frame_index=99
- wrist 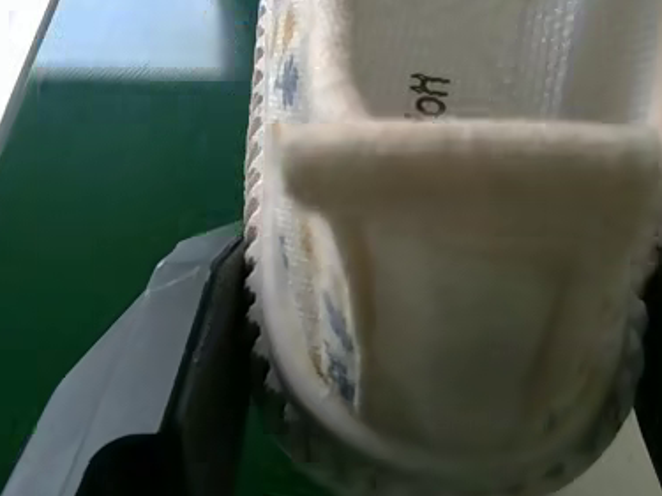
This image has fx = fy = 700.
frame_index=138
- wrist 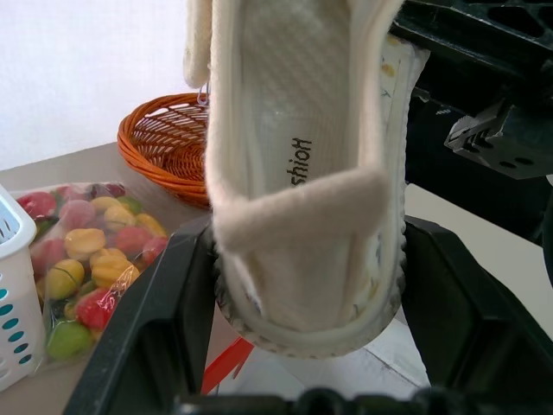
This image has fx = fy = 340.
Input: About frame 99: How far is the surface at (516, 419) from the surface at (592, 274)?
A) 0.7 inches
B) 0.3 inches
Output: A)
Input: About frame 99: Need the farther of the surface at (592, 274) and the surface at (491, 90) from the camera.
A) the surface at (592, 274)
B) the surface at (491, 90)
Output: B)
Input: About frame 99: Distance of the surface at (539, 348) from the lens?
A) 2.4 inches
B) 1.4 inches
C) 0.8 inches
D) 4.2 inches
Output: A)
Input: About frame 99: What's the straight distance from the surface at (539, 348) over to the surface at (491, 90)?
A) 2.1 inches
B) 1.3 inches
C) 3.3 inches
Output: B)
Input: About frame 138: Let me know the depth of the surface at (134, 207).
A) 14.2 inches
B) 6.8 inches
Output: A)
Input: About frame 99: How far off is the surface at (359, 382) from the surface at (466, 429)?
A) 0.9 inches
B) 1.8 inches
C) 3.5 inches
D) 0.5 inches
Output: D)
